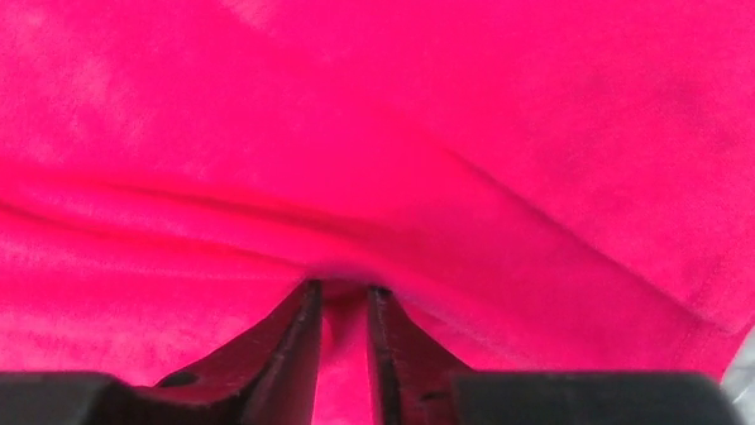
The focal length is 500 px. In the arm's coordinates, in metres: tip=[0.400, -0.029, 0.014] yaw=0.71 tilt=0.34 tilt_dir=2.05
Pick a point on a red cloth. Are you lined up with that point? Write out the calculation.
Red cloth: pixel (486, 120)
Where the gripper would land: (342, 286)
Offset right in the picture ≈ 0.038 m
Offset up in the picture ≈ 0.050 m
Picture right, in the arm's axes = (cos(yaw), sin(yaw)) = (cos(0.71), sin(0.71)) = (0.758, 0.652)
Picture up, in the arm's axes = (-sin(yaw), cos(yaw)) = (-0.652, 0.758)
Move = offset right * picture right + offset up * picture up = 0.038 * (0.758, 0.652) + 0.050 * (-0.652, 0.758) = (-0.004, 0.063) m
Goal = tip + move = (0.400, -0.029) + (-0.004, 0.063) = (0.396, 0.034) m
Distance to move = sqrt((-0.004)^2 + 0.063^2) = 0.063 m
Lined up (within 0.02 m)? 0.063 >= 0.02, so no
